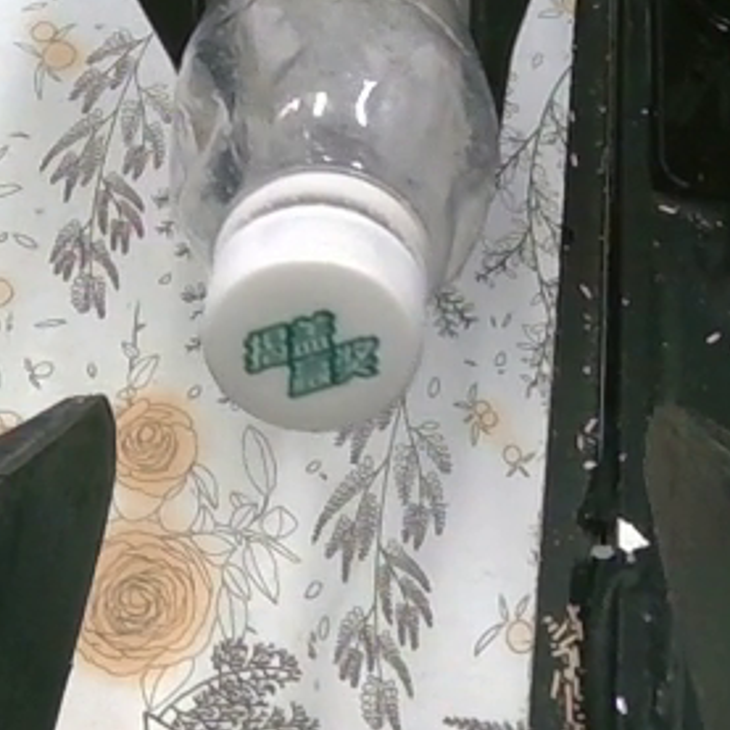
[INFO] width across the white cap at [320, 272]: 2.7 centimeters
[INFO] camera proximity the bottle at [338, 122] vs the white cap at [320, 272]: The white cap
